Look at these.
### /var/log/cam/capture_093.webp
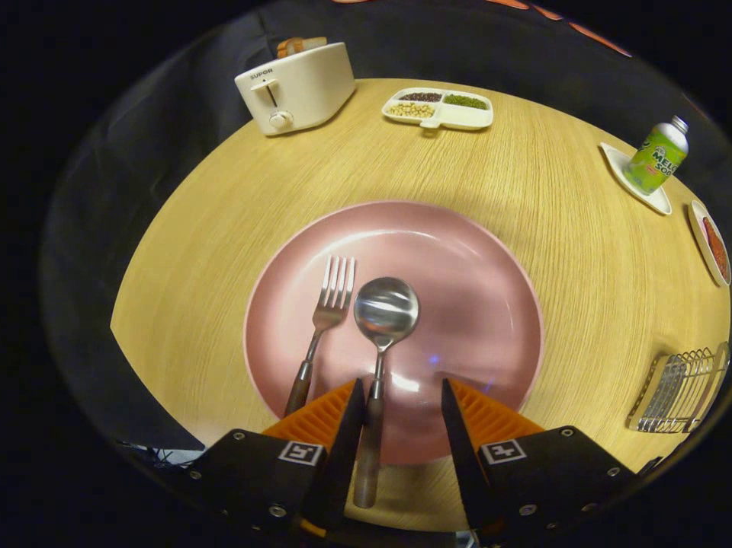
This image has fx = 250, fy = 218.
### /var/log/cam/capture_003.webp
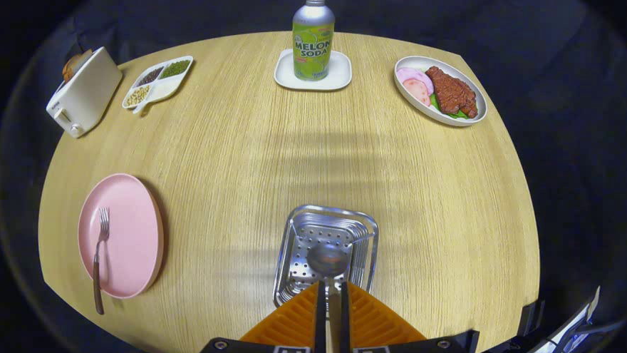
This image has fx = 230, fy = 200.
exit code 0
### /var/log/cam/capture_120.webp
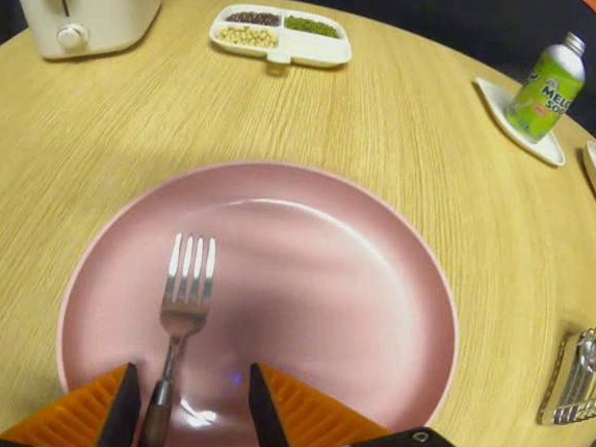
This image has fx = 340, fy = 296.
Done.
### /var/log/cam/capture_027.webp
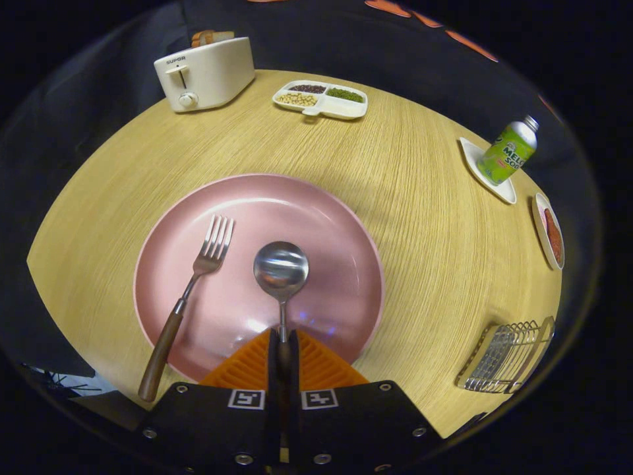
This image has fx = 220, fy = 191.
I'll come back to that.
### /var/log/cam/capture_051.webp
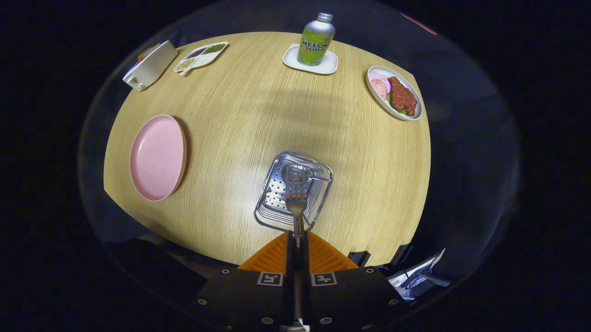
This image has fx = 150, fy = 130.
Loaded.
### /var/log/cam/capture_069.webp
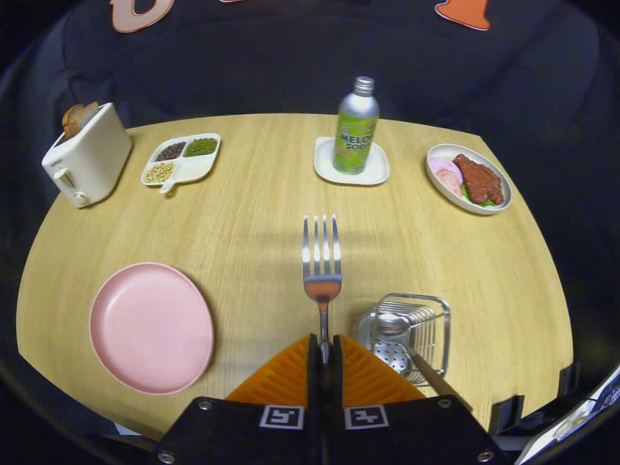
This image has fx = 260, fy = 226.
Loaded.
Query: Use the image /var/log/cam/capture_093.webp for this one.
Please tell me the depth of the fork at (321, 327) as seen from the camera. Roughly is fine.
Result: 7 inches, roughly.
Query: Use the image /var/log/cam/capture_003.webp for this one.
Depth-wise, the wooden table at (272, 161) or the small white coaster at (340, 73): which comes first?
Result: I'd say the wooden table.
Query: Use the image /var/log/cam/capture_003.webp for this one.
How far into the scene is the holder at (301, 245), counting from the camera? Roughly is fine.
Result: It's about 10 inches away.
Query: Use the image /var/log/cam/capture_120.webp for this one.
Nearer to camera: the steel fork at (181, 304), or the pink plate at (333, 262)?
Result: The steel fork is closest.
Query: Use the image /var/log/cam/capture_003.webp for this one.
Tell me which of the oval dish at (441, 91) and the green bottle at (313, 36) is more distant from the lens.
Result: That would be the oval dish.
